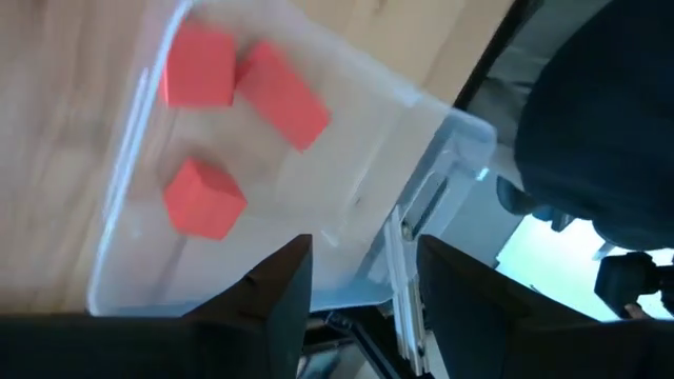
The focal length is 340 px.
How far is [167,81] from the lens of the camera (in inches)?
5.93

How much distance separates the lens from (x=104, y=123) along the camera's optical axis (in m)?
0.165

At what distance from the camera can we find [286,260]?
0.084m

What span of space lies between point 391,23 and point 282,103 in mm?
92

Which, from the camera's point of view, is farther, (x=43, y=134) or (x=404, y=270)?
(x=404, y=270)

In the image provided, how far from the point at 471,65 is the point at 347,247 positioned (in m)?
0.198

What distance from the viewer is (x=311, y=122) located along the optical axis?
0.225m

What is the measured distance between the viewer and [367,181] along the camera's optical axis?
29.5cm

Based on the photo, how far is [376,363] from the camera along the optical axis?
309 millimetres

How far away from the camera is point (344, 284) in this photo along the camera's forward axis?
35.2 centimetres

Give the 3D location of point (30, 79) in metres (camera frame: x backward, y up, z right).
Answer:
(-0.141, 0.047, -0.130)

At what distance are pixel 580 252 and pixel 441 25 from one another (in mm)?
2667

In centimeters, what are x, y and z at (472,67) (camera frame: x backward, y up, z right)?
(-29.4, 10.8, 11.5)

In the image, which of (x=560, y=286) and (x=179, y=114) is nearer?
(x=179, y=114)

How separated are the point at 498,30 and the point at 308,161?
0.649ft

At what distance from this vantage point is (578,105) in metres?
0.285

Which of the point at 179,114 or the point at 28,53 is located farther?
the point at 179,114
